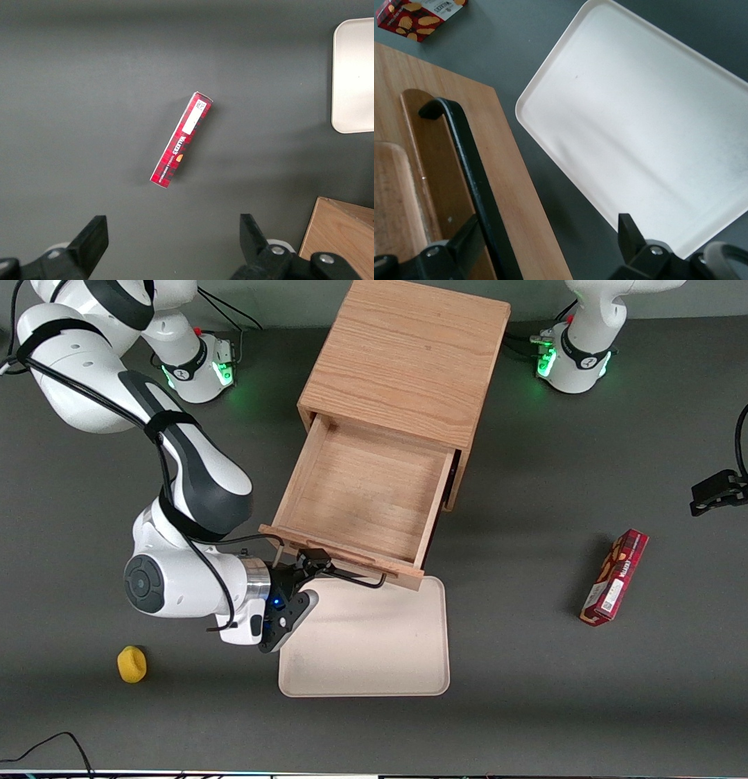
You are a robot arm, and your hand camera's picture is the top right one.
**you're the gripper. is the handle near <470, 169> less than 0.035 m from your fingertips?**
No.

